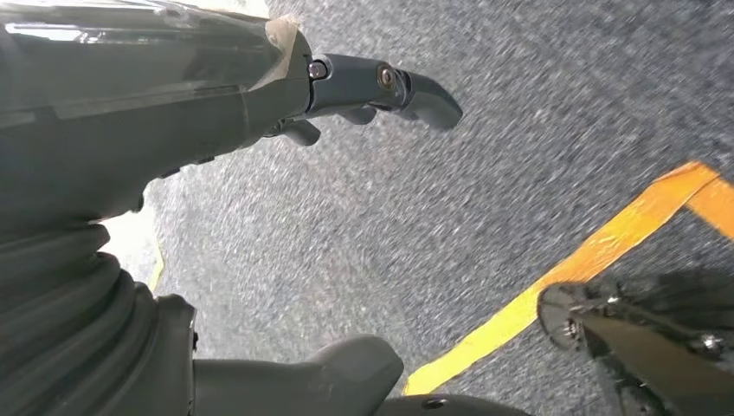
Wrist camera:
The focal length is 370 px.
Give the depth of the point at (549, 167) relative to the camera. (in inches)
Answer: 15.4in.
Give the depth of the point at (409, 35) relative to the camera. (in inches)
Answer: 19.0in.
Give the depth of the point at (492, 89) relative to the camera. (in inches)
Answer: 16.6in.
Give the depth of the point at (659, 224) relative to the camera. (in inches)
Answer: 13.3in.
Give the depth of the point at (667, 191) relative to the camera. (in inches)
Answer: 13.1in.
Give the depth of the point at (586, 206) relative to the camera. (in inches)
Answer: 14.6in.
